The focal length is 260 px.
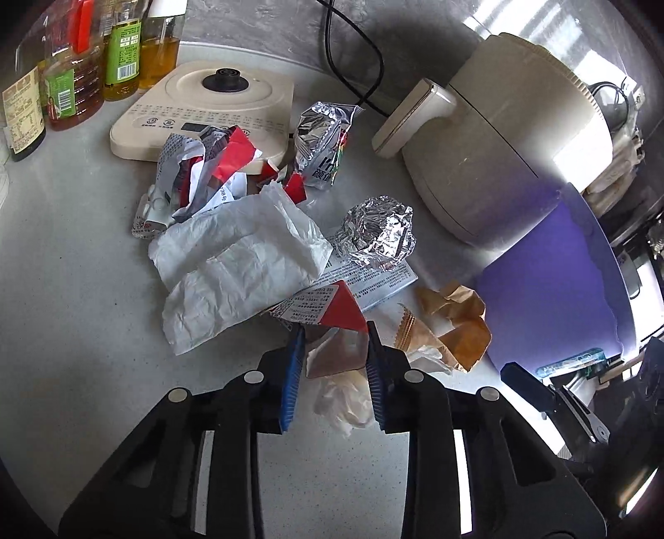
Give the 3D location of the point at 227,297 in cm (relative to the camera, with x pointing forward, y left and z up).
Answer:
(12.3, 5.4, -1.6)

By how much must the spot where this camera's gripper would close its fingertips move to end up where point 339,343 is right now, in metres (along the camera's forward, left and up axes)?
(-0.012, -0.004, -0.002)

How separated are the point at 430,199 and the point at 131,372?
0.322 m

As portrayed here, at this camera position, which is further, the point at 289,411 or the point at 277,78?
the point at 277,78

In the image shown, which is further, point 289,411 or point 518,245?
point 518,245

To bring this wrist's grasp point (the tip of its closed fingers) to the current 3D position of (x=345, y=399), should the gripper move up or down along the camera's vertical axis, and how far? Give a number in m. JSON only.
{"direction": "down", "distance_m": 0.047}

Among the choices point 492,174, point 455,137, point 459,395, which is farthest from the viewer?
point 455,137

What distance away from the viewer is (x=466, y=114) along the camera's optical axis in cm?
21.3

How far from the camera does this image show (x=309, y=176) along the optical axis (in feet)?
0.674

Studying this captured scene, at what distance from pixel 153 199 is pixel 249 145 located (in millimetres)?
73

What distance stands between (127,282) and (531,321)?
31.5 centimetres

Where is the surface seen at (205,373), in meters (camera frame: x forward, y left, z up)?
(0.123, 0.072, -0.061)

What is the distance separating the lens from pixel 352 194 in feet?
0.827

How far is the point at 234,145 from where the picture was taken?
0.426 ft

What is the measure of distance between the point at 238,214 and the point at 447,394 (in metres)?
0.136

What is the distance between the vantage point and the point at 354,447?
134mm

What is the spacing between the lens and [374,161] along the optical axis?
30.3cm

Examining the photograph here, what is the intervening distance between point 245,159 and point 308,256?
68 millimetres

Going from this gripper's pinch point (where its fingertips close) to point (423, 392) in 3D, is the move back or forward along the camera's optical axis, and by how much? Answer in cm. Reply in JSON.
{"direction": "back", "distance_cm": 6.1}

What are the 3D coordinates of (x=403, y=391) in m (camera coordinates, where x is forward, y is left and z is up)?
(0.074, -0.023, -0.041)

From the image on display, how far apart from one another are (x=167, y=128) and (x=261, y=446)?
243 millimetres

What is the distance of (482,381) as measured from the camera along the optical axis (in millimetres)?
206

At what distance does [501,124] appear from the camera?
0.182m

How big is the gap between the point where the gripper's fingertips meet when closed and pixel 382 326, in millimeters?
72

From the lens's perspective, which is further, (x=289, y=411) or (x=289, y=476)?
(x=289, y=476)

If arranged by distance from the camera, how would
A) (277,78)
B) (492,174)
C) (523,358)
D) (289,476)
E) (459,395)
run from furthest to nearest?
(277,78), (492,174), (523,358), (289,476), (459,395)

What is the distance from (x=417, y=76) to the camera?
304mm
